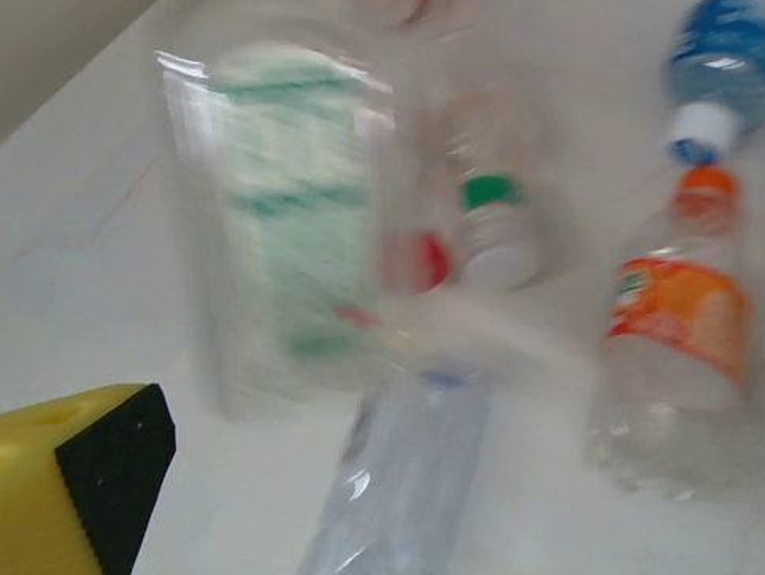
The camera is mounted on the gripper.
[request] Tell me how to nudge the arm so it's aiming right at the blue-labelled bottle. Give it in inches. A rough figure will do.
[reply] right 5 / up 0
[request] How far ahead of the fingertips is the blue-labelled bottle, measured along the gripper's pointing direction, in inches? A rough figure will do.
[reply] 10
